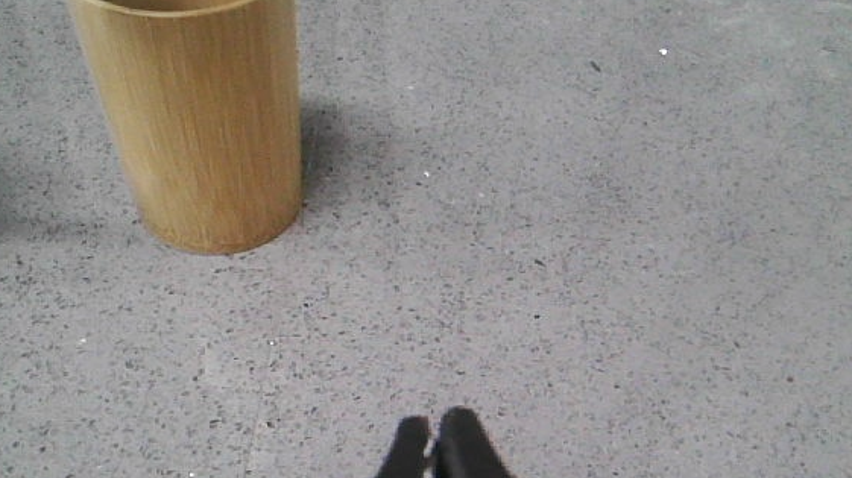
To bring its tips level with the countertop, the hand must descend 0.17 meters.
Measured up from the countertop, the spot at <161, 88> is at 0.10 meters.
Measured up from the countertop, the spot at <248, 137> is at 0.07 meters.
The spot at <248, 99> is 0.09 meters above the countertop.
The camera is 0.28 meters above the countertop.
